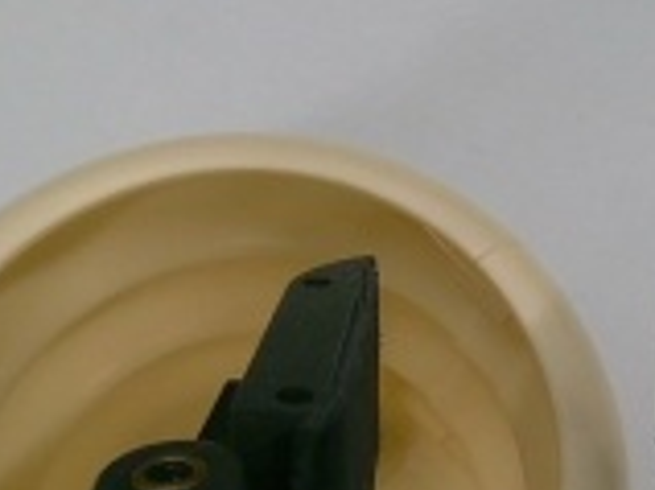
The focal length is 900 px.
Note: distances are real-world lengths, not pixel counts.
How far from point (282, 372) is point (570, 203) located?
0.176 metres

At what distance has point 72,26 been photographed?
0.864ft

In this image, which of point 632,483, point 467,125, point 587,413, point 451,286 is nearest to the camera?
point 587,413

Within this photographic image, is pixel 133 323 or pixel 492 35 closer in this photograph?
pixel 133 323

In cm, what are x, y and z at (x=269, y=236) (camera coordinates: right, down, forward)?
(-0.8, -0.1, 13.2)

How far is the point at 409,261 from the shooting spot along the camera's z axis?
0.133 meters

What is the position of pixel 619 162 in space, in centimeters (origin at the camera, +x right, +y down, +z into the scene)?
(8.3, -2.4, 24.8)

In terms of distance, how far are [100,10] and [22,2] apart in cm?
2.1

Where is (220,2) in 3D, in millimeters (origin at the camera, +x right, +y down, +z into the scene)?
(-29, -69, 269)

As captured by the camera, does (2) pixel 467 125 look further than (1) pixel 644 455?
Yes

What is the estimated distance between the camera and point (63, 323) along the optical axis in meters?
0.128

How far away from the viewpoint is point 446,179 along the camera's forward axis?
243mm

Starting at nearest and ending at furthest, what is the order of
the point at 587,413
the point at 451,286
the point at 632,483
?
the point at 587,413
the point at 451,286
the point at 632,483

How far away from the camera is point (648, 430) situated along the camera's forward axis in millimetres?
210

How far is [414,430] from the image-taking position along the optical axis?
0.192m

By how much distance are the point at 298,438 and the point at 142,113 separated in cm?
18.9

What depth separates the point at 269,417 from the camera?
0.076 m

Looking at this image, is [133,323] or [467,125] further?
[467,125]

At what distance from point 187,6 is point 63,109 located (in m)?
0.047

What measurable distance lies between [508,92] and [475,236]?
0.146m

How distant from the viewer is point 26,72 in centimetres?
25.5

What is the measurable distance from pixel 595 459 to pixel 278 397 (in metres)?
0.042

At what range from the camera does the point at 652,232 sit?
0.237 meters
